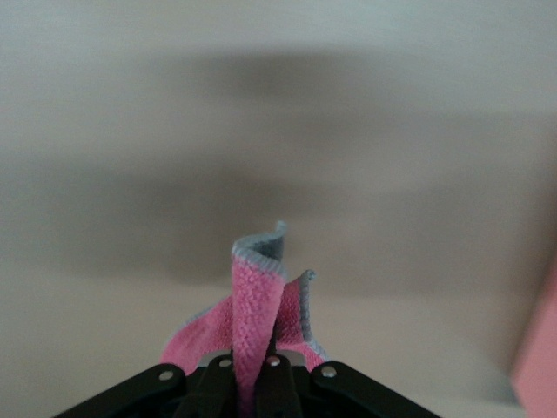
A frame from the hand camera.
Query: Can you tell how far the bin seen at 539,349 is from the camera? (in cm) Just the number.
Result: 32.9
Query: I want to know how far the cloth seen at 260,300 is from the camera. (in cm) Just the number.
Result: 11.7
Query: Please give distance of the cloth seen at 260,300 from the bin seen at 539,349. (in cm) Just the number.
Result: 35.3
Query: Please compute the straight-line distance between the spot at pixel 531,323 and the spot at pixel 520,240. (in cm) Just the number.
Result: 9.9
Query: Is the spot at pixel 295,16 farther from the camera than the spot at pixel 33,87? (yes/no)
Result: No.
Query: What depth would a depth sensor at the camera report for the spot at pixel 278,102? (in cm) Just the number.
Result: 26.5
